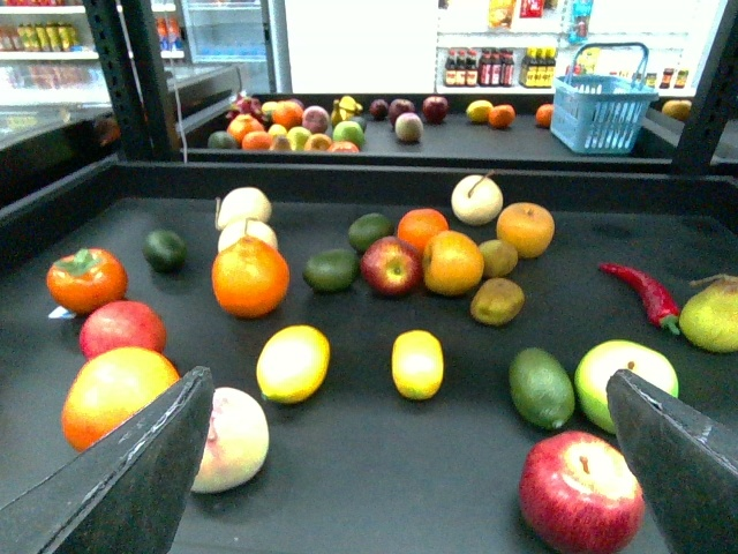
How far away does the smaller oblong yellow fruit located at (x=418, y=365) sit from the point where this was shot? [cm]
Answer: Close to 47.5 cm.
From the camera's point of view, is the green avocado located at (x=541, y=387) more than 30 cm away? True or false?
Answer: true
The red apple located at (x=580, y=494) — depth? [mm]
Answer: Close to 312 mm.
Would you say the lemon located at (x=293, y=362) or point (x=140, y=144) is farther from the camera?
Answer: Point (x=140, y=144).
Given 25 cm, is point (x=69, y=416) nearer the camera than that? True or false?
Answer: false
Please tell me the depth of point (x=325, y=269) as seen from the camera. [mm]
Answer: About 646 mm.
